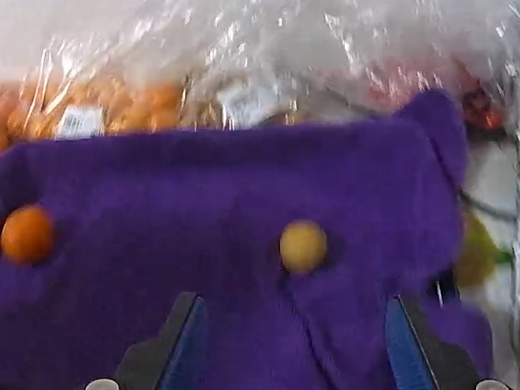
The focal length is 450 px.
- Could a parallel gripper set to 2 inches close around the small tan round fruit located at (305, 241)? (Y/N)
- Y
- What's the depth of the smooth round orange fruit located at (28, 232) in this frame? A rough figure will do.
- 10 inches
- How much distance separates the camera from the small tan round fruit located at (305, 241)? A rough figure will do.
- 10 inches
